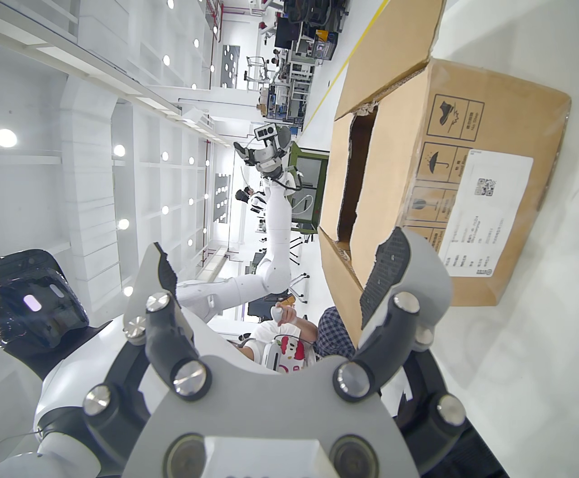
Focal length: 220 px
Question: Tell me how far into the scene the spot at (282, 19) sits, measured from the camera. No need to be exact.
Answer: 354 cm

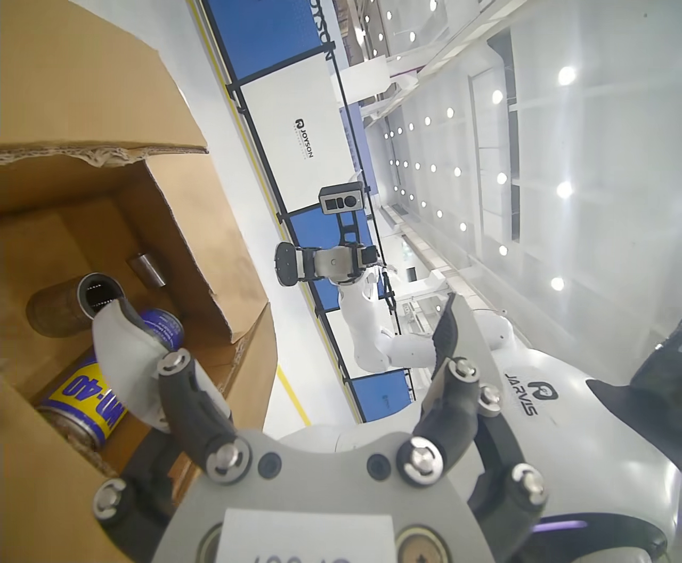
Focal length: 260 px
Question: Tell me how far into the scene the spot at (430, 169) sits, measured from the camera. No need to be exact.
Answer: 642 cm

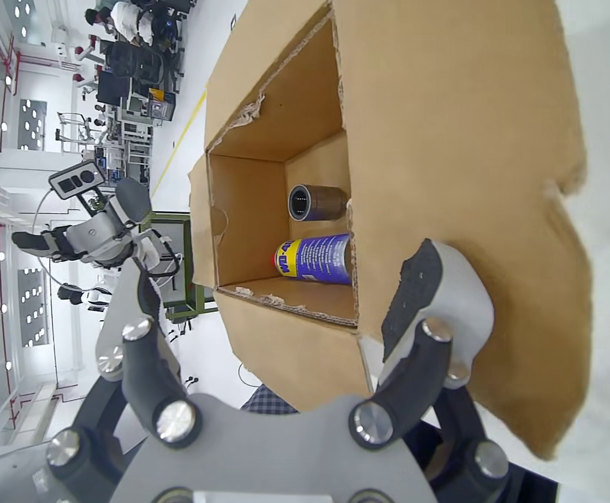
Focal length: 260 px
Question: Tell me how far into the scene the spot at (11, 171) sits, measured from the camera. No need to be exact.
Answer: 406 cm

